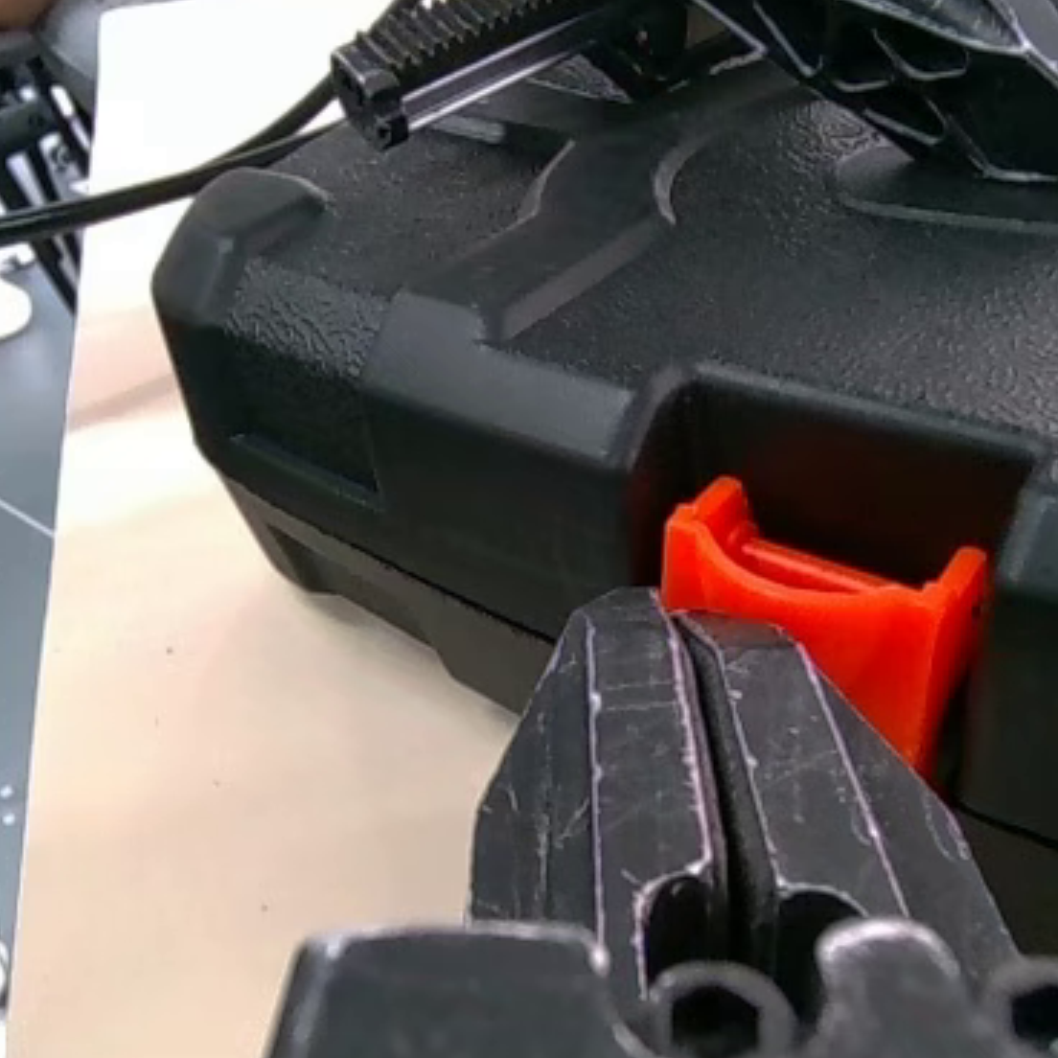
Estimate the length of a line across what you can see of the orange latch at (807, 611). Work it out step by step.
Real span ~ 2.8 cm
Edge pixels: (661, 560), (968, 668)
Apparent span = sqrt((968 - 661)**2 + (668 - 560)**2) = 325 px
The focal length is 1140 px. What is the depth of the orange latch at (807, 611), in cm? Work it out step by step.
Depth = focal length * real span / apparent span = 1140 * 2.8 / 325 = 9.8 cm
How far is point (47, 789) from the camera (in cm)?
17.4
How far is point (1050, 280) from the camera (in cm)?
11.9
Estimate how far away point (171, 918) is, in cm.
15.4
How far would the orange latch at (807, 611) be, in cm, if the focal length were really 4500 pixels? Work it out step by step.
Depth = focal length * real span / apparent span = 4500 * 2.8 / 325 = 38.8 cm
